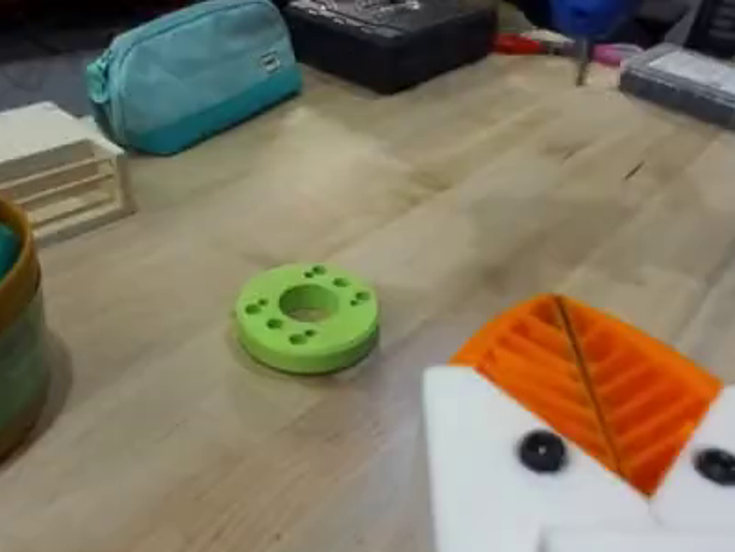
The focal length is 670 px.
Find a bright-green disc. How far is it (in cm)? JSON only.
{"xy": [306, 312], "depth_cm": 43.5}
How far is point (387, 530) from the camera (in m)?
0.320
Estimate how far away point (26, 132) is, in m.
0.490
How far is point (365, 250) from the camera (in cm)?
50.3
